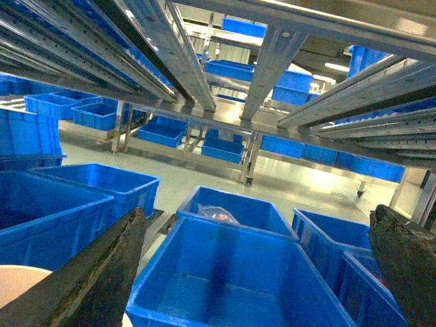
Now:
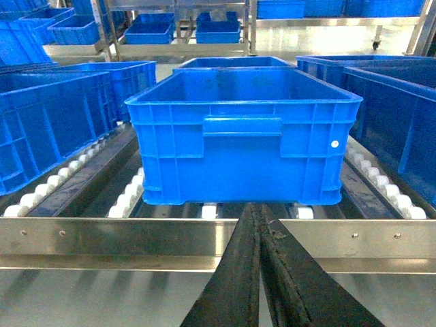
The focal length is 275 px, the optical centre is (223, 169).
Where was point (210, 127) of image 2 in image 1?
out of view
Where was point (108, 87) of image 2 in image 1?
[107, 212]
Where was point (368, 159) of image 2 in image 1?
out of view
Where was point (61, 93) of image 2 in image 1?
[55, 226]
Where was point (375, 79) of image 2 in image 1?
[379, 291]
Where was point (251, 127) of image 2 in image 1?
out of view
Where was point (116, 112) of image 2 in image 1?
hidden
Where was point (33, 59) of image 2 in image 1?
[44, 150]
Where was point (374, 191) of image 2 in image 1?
out of view
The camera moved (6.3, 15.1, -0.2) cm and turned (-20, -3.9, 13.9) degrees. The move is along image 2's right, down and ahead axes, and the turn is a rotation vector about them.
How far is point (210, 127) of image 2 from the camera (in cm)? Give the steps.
Same point in image 1: out of view, so can't triangulate
Estimated depth ≈ 35.8 cm
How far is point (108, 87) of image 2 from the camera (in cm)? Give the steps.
Same point in image 1: (107, 212)
Lens distortion: small
With the camera's turn undone = (107, 212) rotated by (20, 3.9, -13.9) degrees = (131, 140)
Disparity in y = 140 − 87 = 53 px
Pixels from centre = 140 − 169 = -29 px
Depth = (focal length × move down − pixels from centre × move ahead) / disparity = (275 × 15.1 − (-29) × (-0.2)) / 53 = (4152.5 − 5.8) / 53 = 4146.7 / 53 = 78.2 cm
